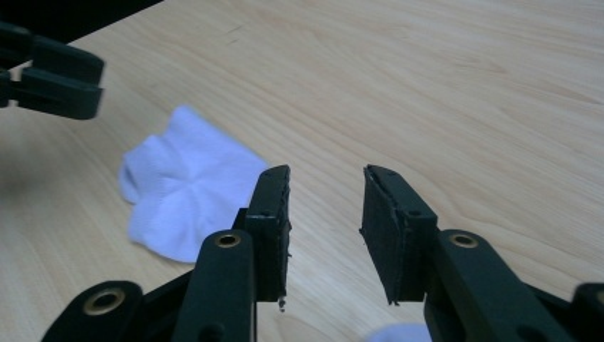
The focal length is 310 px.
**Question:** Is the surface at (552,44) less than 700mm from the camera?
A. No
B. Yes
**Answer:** B

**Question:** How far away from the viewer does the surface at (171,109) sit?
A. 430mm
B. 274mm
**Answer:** B

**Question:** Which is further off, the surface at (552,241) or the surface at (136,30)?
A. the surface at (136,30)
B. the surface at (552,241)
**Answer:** A

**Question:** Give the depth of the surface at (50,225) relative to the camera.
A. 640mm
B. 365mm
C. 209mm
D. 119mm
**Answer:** C

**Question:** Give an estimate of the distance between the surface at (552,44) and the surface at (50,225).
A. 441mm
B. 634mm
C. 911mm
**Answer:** A

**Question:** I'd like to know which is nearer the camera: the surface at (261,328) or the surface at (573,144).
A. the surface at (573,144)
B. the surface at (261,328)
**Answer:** B

